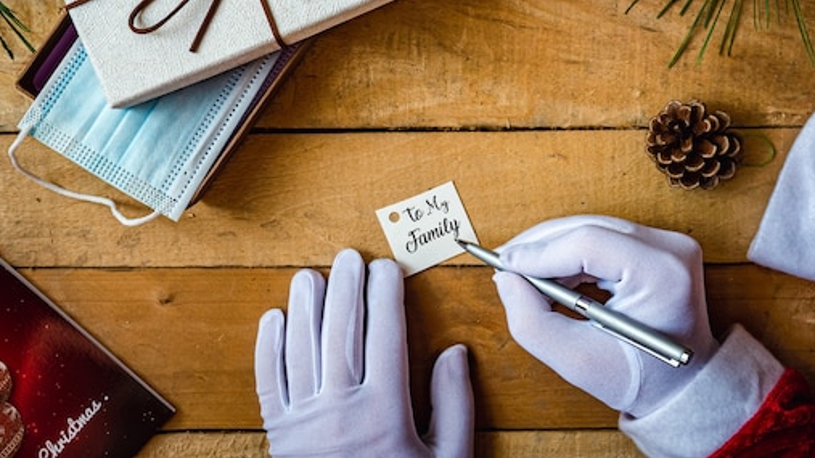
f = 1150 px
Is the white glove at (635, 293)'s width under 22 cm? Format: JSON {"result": true}
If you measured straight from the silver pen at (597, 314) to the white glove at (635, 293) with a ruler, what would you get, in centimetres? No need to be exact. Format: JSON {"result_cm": 3}
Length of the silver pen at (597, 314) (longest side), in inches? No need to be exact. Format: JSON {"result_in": 5}
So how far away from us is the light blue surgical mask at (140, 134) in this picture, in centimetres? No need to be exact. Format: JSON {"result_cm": 61}
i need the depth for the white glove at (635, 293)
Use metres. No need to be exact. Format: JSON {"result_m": 0.62}
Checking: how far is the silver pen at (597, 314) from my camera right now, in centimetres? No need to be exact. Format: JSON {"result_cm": 61}
